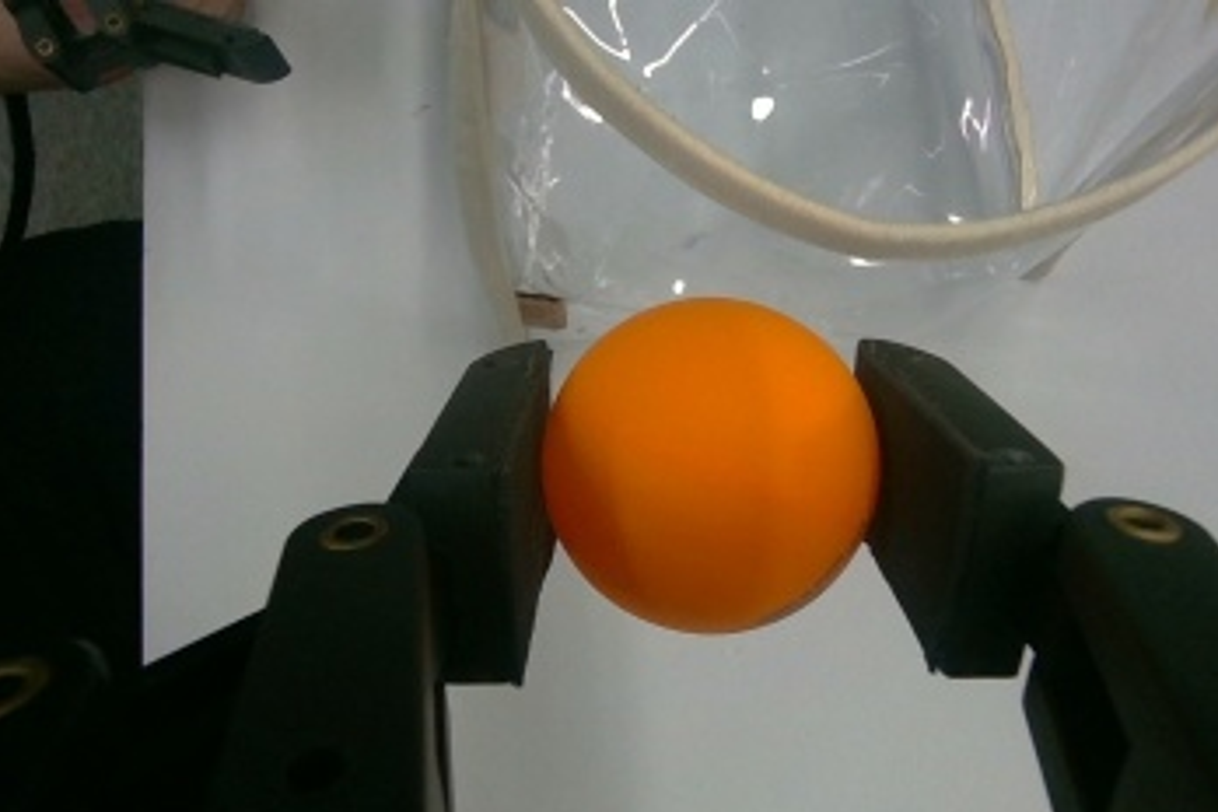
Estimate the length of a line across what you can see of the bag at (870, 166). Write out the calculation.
True size ≈ 15.4 cm
Edge pixels: (460, 166), (1184, 166)
Size in the image = 1184 - 460 = 724 px
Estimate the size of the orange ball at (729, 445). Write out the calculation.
True size ≈ 4.2 cm
Edge pixels: (593, 582), (828, 347)
Size in the image = √((828 - 593)² + (582 - 347)²) = 332 px
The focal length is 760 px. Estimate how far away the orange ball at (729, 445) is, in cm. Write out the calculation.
Depth = focal length × true size / size in the image = 760 × 4.2 / 332 = 9.6 cm
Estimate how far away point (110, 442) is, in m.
0.430
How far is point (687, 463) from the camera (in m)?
0.088
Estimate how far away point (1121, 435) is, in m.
0.318
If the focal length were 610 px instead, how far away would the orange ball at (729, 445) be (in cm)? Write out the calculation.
Depth = focal length × true size / size in the image = 610 × 4.2 / 332 = 7.7 cm
